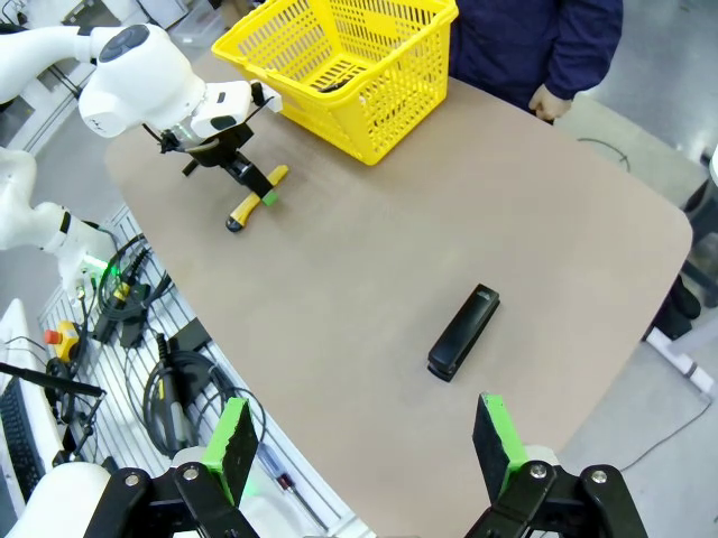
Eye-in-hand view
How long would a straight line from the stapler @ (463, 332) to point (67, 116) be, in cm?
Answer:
434.6 cm
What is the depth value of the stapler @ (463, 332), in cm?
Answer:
43.8 cm
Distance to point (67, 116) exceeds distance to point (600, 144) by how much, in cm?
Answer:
176.2 cm
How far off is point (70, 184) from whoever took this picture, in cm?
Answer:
253.2 cm
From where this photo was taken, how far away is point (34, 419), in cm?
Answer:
67.2 cm
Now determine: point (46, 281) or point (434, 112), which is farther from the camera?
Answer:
point (46, 281)
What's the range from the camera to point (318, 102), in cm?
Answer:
47.2 cm
